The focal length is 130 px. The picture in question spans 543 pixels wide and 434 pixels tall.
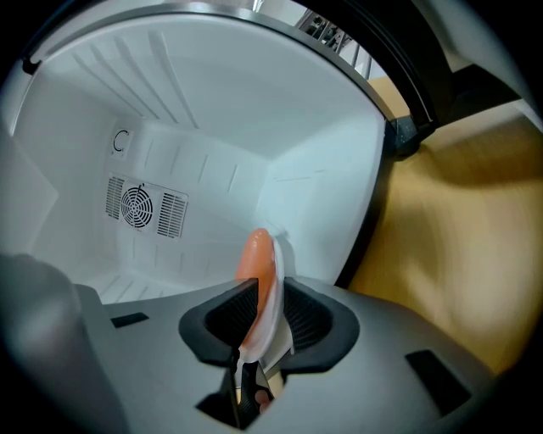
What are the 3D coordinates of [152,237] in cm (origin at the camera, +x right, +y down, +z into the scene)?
(-25.4, 4.7, 21.6)

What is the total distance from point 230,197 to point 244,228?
0.244 feet

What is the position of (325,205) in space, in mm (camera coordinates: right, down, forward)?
(43, -8, 95)

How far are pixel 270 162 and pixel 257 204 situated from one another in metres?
0.09

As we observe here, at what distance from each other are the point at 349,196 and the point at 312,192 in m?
0.04

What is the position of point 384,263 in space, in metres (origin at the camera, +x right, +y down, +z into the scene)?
(0.092, 0.038, 0.080)

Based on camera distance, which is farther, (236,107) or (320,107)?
(236,107)

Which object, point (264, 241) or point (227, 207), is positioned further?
point (227, 207)

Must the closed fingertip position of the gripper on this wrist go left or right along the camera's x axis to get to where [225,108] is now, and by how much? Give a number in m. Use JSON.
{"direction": "left", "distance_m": 0.046}

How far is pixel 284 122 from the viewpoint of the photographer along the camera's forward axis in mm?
122

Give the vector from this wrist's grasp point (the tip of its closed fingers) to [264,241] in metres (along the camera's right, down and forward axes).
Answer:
(0.001, -0.029, 0.013)

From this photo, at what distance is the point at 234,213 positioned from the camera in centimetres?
26.4

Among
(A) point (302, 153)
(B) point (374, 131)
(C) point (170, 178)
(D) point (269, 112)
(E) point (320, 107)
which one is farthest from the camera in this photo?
(C) point (170, 178)

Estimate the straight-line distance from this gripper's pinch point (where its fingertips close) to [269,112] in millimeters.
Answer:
160

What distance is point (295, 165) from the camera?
159 mm

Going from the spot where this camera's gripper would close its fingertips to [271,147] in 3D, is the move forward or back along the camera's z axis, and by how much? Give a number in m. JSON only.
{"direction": "forward", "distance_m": 0.092}

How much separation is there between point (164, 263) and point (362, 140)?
15.06 inches

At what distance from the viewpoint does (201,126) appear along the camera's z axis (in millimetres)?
179

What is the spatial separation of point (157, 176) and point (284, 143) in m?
0.25

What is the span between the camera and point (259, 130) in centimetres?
15.5

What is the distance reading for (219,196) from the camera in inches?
9.77

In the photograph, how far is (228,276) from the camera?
0.28 metres

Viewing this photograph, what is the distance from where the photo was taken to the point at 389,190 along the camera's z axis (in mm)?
89

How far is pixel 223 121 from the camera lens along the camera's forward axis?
15.1 centimetres

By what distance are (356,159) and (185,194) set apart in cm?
27.3

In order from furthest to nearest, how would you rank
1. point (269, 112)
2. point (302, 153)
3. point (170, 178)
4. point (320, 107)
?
1. point (170, 178)
2. point (302, 153)
3. point (269, 112)
4. point (320, 107)

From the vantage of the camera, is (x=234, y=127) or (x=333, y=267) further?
(x=234, y=127)
